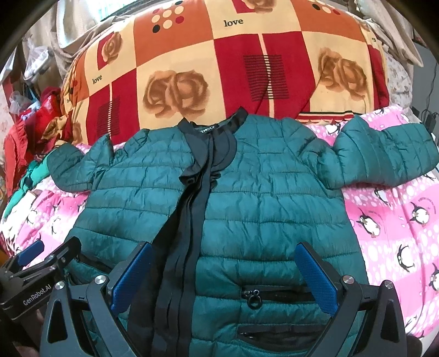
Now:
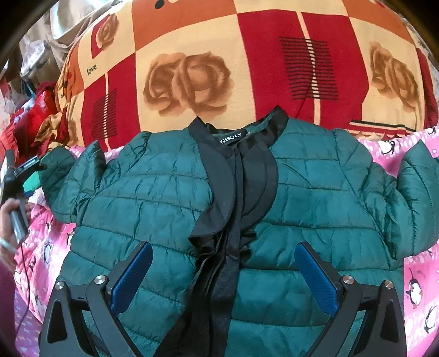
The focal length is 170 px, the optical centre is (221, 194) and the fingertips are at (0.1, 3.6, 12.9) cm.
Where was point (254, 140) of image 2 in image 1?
[223, 129]
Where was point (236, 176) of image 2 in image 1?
[209, 149]
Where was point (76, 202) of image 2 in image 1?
[94, 173]
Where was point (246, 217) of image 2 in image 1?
[214, 168]
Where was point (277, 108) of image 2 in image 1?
[240, 108]
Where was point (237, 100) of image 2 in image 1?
[212, 104]
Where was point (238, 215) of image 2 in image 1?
[209, 166]
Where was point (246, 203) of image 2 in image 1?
[214, 161]
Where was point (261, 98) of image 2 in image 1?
[230, 102]
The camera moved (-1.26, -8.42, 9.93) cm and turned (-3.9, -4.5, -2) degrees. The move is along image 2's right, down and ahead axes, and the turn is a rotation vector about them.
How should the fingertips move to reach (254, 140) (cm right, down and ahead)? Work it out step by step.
Match in image 1: (223, 129)
Lens distortion: too large to triangulate
Depth by eye: about 23.7 cm
Right of the camera: about 4.9 cm
Down from the camera: about -8.0 cm
Offset = (right, down, depth) - fingertips = (4.9, -8.0, 23.7) - (0.1, 3.6, 12.9) = (4.8, -11.6, 10.8) cm
Would the fingertips close on that exact spot? no
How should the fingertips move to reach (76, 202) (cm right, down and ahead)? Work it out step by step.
Match in image 1: (94, 173)
Lens distortion: too large to triangulate
Depth by eye: about 19.6 cm
Right of the camera: about -22.8 cm
Down from the camera: about 1.3 cm
Offset = (right, down, depth) - fingertips = (-22.8, 1.3, 19.6) - (0.1, 3.6, 12.9) = (-22.9, -2.3, 6.7) cm
Would the fingertips close on that exact spot? no
